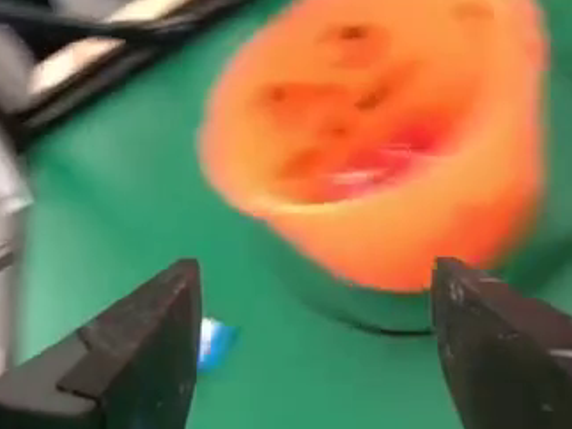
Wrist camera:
pixel (84, 185) vs pixel (271, 369) closest:
Pixel (271, 369)
pixel (257, 334) ↔ pixel (84, 185) distance:
0.300 meters
measured depth of pixel (349, 57):
0.387 meters
estimated 3D distance, pixel (271, 369) to pixel (346, 302):
0.067 meters
pixel (383, 229) or pixel (257, 334) farther away:
Pixel (257, 334)
pixel (346, 302) camera distance:
0.392 meters
camera range to pixel (363, 151):
0.416 meters
